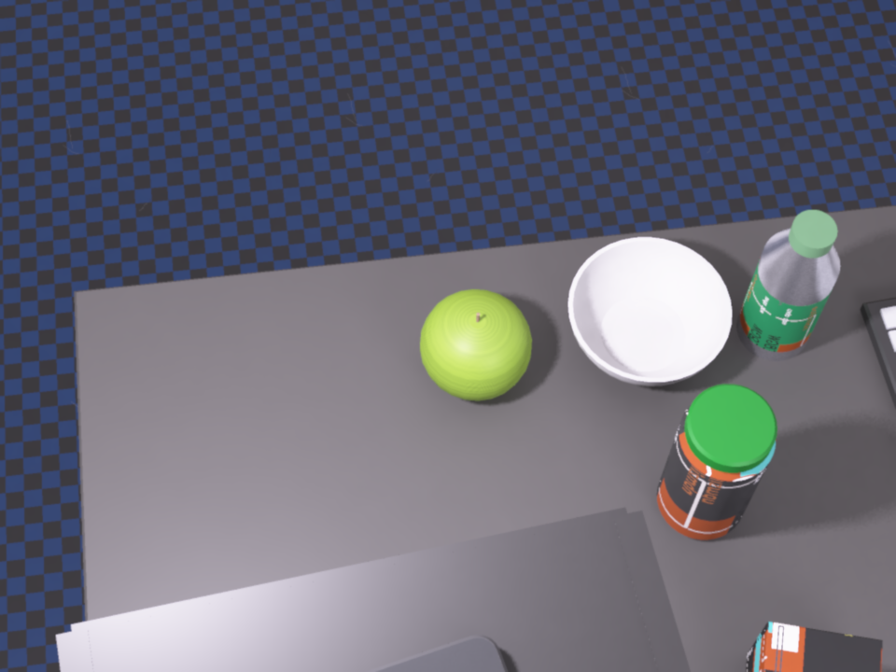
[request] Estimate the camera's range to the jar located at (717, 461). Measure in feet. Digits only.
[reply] 3.4
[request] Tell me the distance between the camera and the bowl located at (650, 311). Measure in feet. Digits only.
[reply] 4.0
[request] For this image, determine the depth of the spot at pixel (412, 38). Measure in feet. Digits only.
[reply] 7.8
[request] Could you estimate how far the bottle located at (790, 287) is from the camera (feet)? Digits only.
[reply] 3.7
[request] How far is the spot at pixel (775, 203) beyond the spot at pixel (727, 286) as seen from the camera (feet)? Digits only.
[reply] 3.3
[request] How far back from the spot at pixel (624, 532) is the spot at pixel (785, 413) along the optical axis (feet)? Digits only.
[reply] 1.3
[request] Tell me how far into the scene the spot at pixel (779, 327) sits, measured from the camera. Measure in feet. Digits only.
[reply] 3.9
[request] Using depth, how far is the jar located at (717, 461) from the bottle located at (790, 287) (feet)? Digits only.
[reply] 0.5
